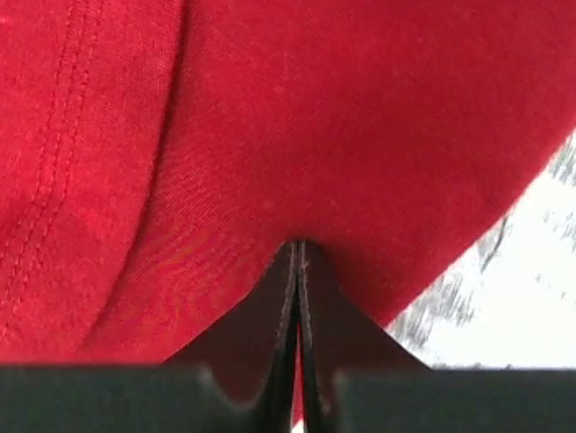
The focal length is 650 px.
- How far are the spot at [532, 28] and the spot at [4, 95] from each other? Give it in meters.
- 0.111 meters
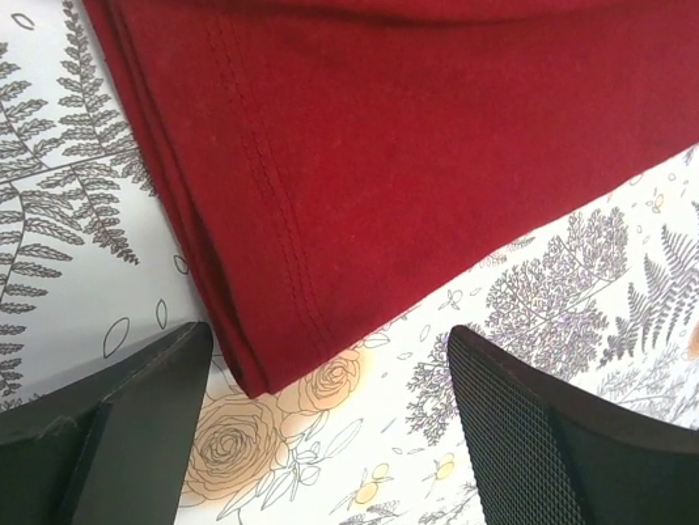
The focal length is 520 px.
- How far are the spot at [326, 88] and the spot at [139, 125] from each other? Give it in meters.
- 0.053 meters
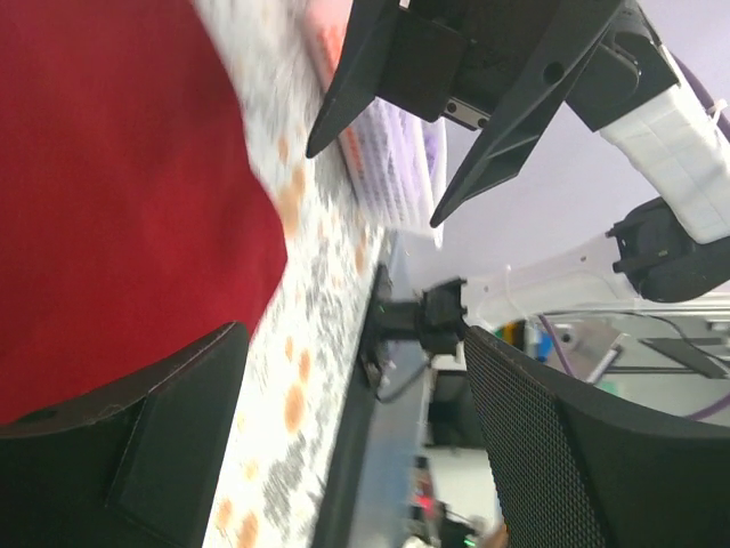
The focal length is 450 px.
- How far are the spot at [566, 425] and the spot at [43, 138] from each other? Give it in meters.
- 0.192 meters
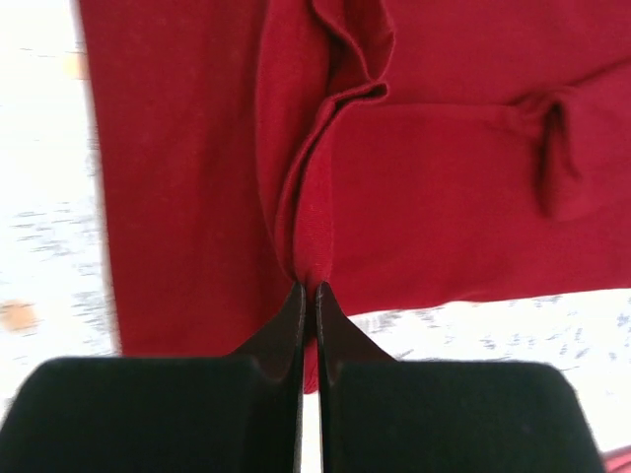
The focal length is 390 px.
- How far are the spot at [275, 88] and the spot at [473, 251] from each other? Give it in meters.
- 0.161 meters
